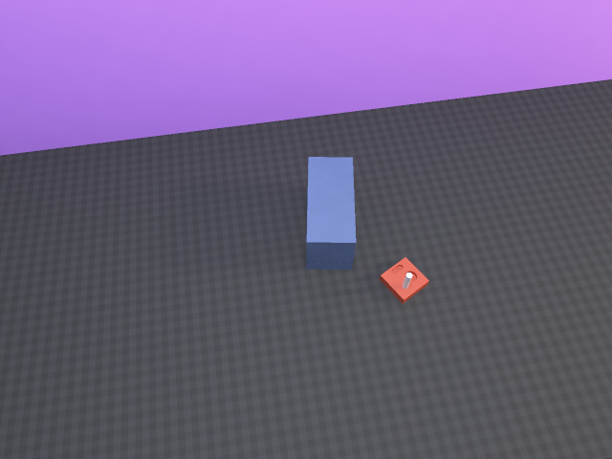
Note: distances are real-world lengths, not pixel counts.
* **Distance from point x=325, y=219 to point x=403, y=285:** 21.3 cm
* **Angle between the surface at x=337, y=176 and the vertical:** 90 degrees
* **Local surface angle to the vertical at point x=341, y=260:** 0 degrees
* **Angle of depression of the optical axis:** 58 degrees
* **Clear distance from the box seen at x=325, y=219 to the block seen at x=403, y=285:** 6.3 cm
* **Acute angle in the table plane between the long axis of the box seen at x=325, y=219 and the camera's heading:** 1 degree
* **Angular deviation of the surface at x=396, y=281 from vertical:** 89 degrees
